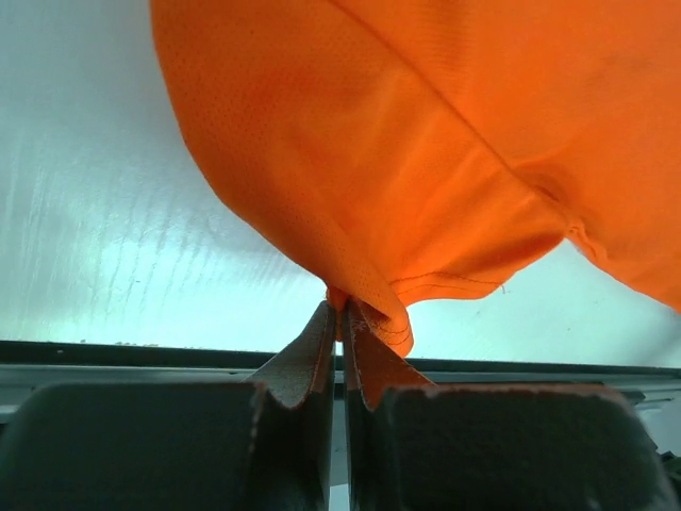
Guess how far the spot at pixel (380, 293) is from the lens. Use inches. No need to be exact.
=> From where the picture was taken, the spot at pixel (380, 293) is about 6 inches away.
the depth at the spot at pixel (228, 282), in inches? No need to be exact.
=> Looking through the camera, the spot at pixel (228, 282) is about 6 inches away.
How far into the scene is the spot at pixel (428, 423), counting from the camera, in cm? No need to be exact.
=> From the viewpoint of this photo, the spot at pixel (428, 423) is 3 centimetres away.
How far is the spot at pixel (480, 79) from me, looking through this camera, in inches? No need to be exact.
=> From the viewpoint of this photo, the spot at pixel (480, 79) is 5 inches away.
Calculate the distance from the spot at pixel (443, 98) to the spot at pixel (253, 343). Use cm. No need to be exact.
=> The real-world distance between the spot at pixel (443, 98) and the spot at pixel (253, 343) is approximately 12 centimetres.
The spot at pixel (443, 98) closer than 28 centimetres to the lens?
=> yep
